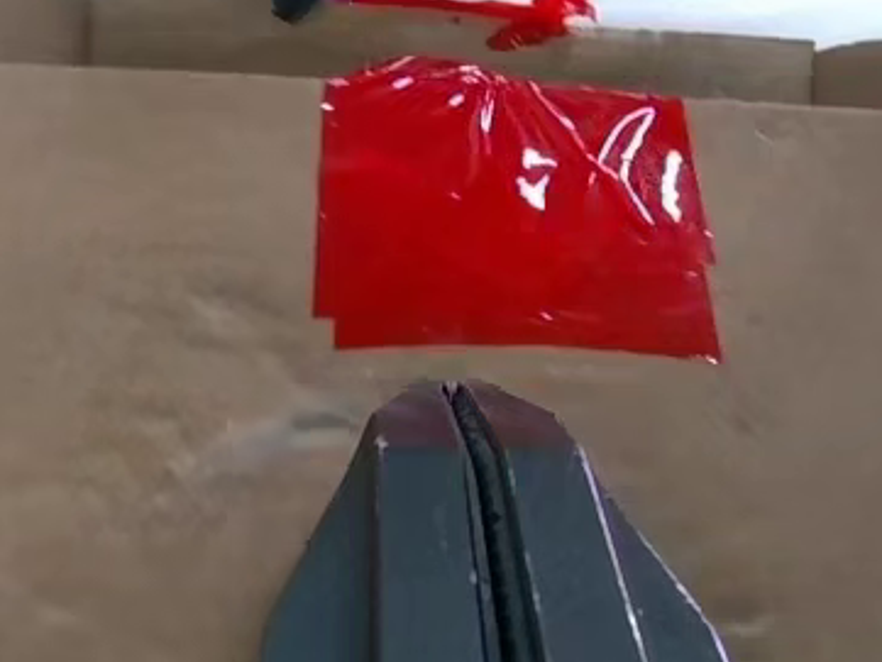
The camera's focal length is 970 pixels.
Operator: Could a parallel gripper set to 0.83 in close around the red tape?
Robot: no
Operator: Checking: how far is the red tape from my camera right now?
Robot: 4.7 in
